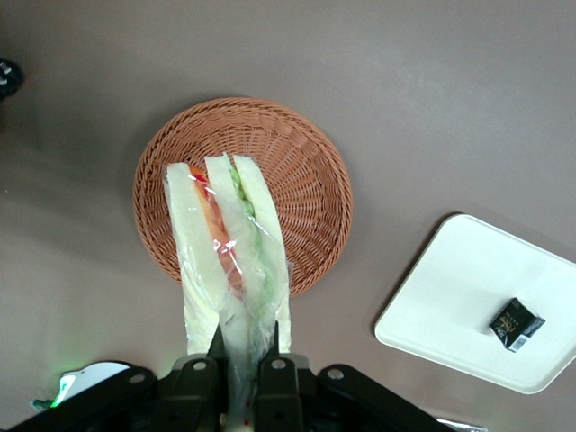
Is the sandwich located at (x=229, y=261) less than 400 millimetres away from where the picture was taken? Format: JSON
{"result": true}
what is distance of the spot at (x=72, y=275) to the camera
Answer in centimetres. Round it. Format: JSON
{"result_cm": 56}
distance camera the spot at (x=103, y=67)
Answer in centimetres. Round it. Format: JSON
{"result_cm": 45}
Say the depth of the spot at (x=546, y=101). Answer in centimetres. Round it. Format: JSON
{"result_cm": 48}
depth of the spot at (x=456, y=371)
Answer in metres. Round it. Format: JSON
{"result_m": 0.66}
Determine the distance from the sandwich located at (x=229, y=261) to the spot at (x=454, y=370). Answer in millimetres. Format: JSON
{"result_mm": 665}
